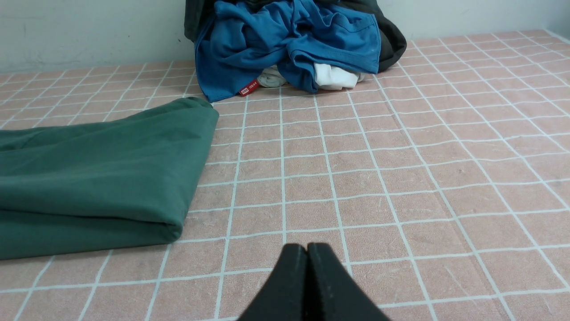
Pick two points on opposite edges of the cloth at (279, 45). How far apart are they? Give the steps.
Physical size ≈ 26.8 cm
Edge pixels: (195, 53), (379, 36)
Size in the image = √((379 - 195)² + (53 - 36)²) = 185 px
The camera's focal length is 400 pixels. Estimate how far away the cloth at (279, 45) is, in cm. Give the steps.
Depth = focal length × physical size / size in the image = 400 × 26.8 / 185 = 57.9 cm
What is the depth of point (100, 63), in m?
0.76
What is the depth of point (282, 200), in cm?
38.7
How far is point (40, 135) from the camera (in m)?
0.49
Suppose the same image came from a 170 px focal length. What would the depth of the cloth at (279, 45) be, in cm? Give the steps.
Depth = focal length × physical size / size in the image = 170 × 26.8 / 185 = 24.6 cm
